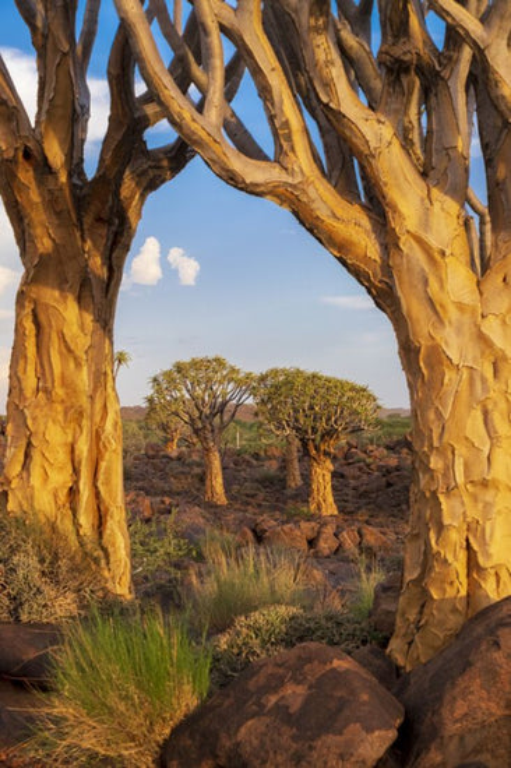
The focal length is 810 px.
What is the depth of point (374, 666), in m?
5.385
